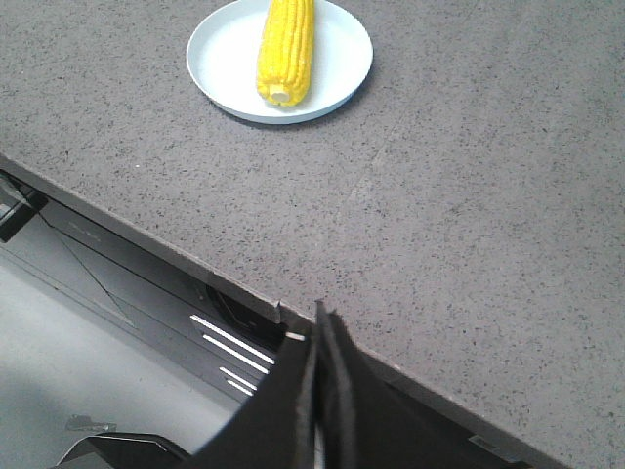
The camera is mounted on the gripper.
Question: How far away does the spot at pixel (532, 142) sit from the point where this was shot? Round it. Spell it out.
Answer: Forty-four centimetres.

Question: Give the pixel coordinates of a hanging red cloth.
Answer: Not visible.

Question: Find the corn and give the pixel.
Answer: (285, 51)

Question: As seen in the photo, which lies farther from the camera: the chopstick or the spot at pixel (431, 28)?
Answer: No chopstick in view.

